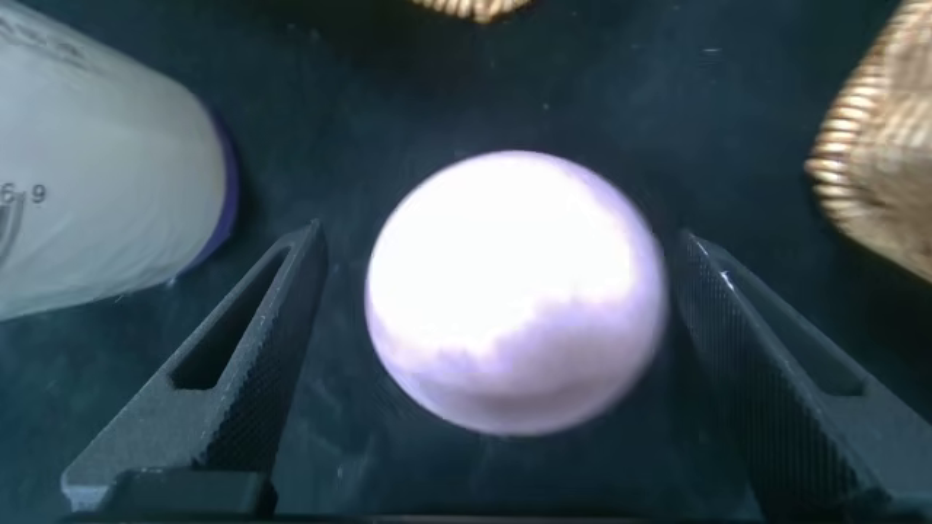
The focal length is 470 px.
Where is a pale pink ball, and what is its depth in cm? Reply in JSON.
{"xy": [516, 283], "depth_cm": 8.4}
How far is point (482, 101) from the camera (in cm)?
12.8
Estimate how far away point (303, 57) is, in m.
0.131
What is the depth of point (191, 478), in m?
0.061
